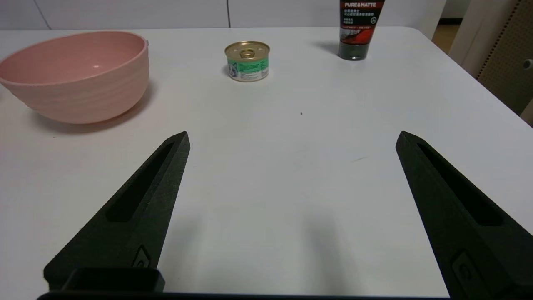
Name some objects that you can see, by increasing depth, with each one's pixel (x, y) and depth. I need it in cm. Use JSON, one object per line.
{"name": "pink plastic bowl", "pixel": [95, 77], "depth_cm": 26.3}
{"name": "green tin can", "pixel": [247, 61], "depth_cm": 37.5}

